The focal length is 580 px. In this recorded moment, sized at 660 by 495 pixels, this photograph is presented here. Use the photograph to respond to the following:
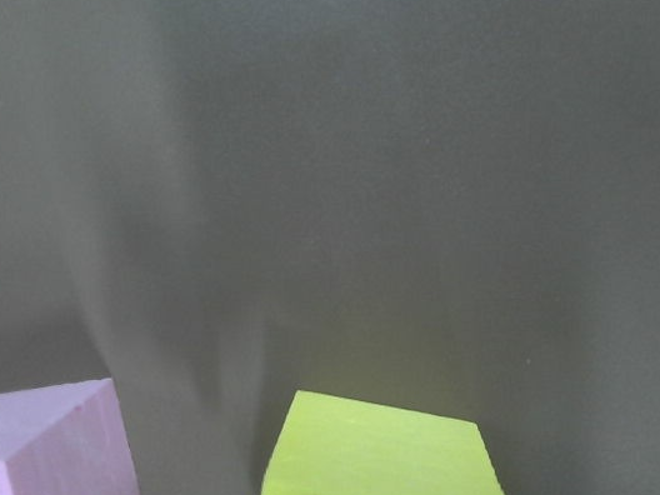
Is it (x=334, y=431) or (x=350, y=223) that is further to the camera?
(x=350, y=223)

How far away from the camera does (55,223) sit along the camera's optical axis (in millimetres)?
198

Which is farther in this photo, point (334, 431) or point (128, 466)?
point (128, 466)

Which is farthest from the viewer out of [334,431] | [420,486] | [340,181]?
[340,181]

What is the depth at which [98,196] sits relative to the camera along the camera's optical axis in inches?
7.68

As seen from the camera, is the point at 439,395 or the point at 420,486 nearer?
the point at 420,486

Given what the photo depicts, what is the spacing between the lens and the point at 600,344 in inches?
7.48

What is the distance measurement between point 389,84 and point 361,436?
10.8 centimetres

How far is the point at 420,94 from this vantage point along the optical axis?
0.183 m

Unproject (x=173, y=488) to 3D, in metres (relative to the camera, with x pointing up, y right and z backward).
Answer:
(-0.087, -0.057, -0.208)

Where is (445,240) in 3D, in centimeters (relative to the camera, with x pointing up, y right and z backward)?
(0.2, 3.8, -18.9)

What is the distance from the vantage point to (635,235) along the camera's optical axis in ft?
0.605

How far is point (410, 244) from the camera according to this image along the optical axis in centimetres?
19.0

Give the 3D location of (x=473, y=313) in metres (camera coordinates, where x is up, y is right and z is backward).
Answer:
(-0.022, 0.047, -0.192)

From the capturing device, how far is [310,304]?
0.640 feet

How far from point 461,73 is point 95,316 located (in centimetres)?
14.8

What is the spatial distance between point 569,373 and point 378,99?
110 mm

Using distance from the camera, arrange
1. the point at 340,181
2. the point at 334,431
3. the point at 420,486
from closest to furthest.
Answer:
the point at 420,486, the point at 334,431, the point at 340,181

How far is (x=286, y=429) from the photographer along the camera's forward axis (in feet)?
0.534

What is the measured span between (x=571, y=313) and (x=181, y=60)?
0.497 ft

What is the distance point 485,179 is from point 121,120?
0.121 metres

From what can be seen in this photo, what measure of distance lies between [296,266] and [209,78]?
0.068m

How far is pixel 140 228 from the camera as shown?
196 mm
